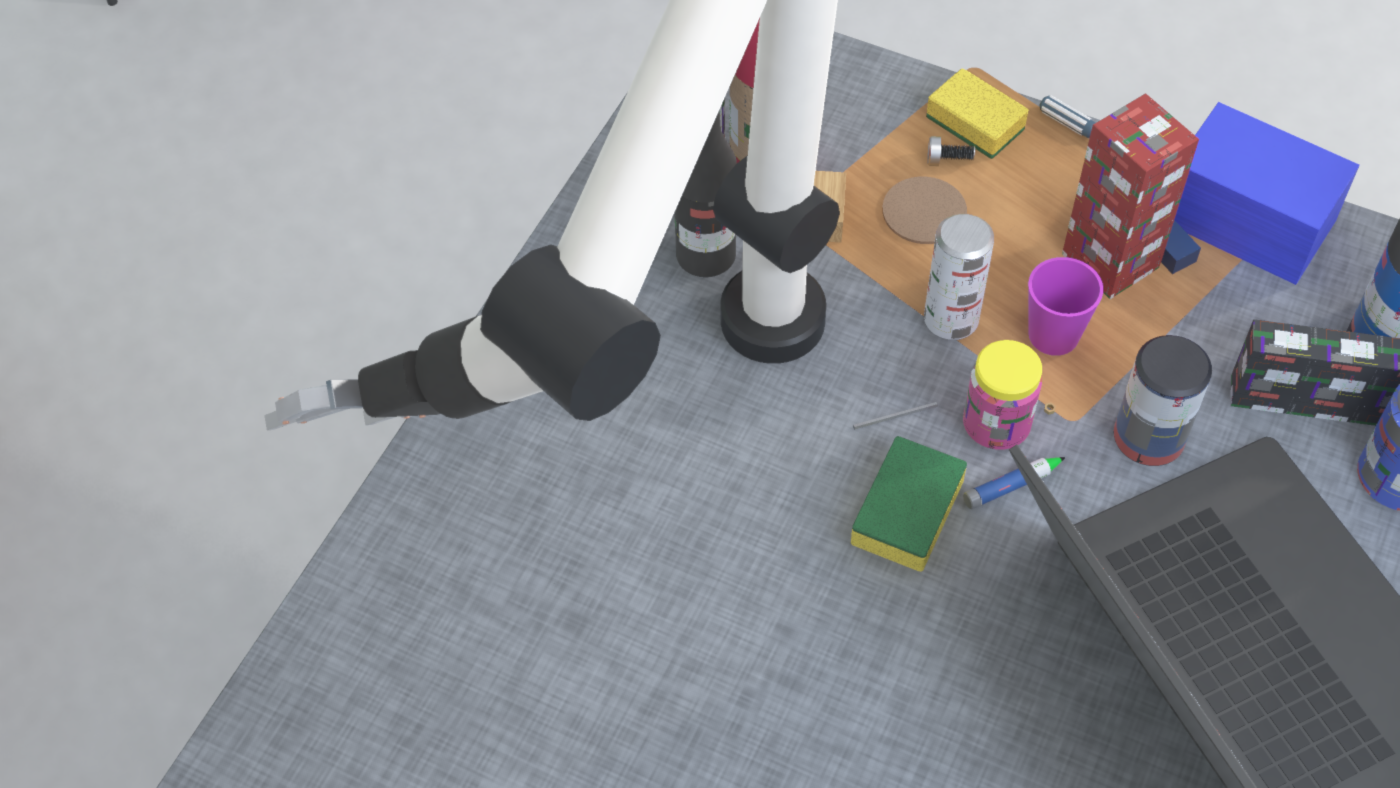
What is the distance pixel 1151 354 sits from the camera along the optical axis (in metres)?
1.625

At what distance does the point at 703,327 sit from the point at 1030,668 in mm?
459

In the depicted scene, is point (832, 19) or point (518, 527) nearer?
point (832, 19)

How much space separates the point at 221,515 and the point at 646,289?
0.848m

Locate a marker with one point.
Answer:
[1007,483]

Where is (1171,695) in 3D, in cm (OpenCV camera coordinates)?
(37.1, 23.7, 145.8)

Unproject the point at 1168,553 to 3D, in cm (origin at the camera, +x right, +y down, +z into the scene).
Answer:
(41.4, 14.1, 163.8)

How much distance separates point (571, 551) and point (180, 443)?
3.240ft

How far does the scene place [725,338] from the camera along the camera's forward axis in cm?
178.5

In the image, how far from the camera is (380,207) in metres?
2.683

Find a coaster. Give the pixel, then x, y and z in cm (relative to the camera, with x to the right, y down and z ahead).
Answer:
(921, 207), at (22.4, -18.8, 187.2)

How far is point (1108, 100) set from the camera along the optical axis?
2779mm

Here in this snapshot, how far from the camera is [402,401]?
1.219 metres

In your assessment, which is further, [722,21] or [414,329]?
[414,329]

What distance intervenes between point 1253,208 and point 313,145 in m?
1.486

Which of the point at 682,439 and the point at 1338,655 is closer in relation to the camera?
the point at 1338,655

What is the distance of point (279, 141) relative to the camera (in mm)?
2756

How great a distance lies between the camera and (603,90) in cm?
280.5

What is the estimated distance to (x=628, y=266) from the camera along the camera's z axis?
1158 millimetres
